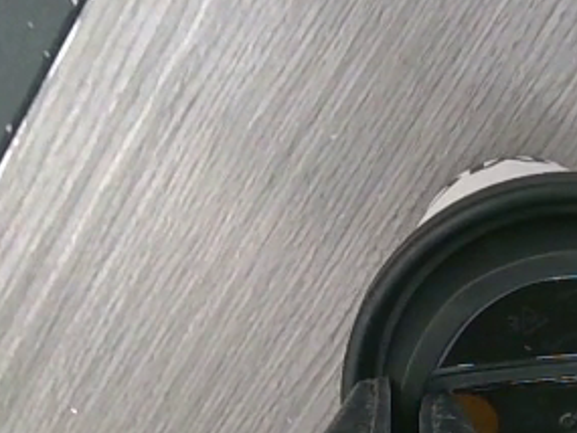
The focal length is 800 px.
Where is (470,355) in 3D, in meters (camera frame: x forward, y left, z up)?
(0.139, -0.033, -0.025)

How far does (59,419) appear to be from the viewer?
29.2 cm

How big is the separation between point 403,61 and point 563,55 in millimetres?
53

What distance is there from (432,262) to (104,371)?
0.577 feet

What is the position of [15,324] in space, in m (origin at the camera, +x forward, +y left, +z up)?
(0.284, 0.092, -0.038)

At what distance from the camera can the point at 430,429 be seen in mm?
116

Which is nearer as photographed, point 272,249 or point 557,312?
point 557,312

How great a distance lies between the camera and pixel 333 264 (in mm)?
275

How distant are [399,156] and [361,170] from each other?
1.4cm

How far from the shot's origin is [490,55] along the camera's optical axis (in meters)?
0.257

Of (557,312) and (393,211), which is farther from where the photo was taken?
(393,211)

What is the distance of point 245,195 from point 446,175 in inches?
2.64

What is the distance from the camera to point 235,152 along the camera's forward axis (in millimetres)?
267

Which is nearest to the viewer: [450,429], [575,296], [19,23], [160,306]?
[450,429]

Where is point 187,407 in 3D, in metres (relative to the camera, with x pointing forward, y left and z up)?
(0.289, 0.036, -0.069)

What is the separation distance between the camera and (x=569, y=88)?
0.258m

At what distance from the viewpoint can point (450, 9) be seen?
0.834 feet

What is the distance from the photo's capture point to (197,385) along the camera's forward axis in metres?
0.287

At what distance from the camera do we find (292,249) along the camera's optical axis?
0.900ft

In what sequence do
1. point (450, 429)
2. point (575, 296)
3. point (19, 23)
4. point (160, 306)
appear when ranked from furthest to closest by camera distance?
point (160, 306) → point (19, 23) → point (575, 296) → point (450, 429)

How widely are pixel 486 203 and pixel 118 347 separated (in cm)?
17.9

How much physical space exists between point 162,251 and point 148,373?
0.148ft
